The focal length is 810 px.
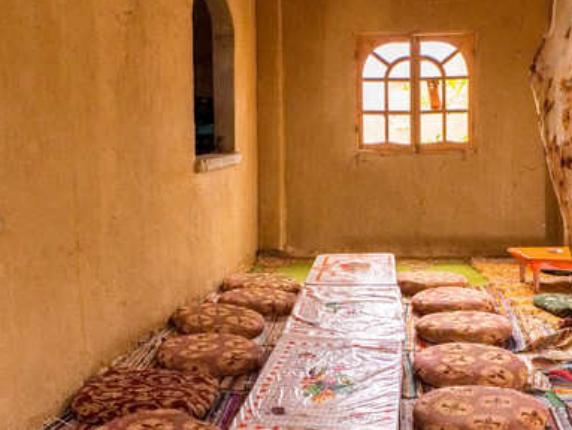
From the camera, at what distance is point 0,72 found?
10.8ft

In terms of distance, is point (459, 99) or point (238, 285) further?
point (459, 99)

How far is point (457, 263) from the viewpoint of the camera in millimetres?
7946

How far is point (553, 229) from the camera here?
8.07 metres

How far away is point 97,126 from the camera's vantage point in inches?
168

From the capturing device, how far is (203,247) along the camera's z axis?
6178 mm

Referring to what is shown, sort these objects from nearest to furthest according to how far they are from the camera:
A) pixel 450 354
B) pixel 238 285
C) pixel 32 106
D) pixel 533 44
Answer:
pixel 32 106
pixel 450 354
pixel 238 285
pixel 533 44

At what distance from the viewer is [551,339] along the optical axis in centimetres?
483

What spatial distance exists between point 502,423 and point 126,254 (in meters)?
2.33

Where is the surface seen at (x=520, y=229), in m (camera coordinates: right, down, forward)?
(2.36, 0.14, 8.09)

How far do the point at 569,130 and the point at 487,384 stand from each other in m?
1.57

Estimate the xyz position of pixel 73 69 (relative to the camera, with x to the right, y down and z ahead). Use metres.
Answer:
(-1.03, -0.71, 3.97)

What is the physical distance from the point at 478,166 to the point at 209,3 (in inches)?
123

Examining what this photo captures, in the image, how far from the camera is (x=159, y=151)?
519 cm

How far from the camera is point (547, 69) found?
4.64 metres

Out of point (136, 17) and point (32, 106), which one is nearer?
point (32, 106)

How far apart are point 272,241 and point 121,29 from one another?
4.02 meters

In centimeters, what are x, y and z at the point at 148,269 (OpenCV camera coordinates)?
(-85, 34, 501)

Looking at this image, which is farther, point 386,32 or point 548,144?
point 386,32

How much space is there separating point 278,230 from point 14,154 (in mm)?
4971

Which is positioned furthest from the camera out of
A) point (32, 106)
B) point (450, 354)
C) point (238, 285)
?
point (238, 285)

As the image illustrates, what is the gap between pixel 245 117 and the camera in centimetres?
764

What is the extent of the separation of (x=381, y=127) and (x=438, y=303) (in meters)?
3.04
